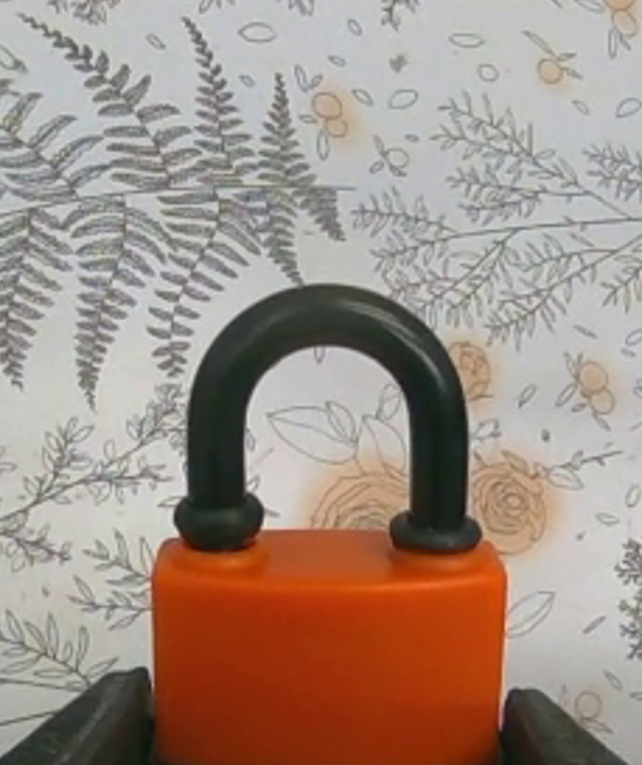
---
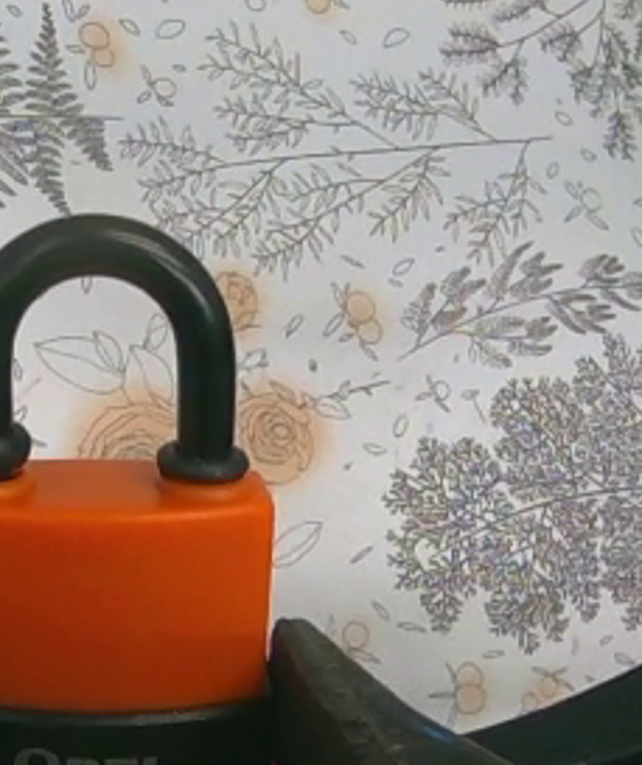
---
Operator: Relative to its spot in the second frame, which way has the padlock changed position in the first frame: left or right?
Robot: right
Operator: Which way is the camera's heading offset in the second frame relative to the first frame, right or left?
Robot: right
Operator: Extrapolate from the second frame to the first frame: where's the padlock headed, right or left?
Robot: right
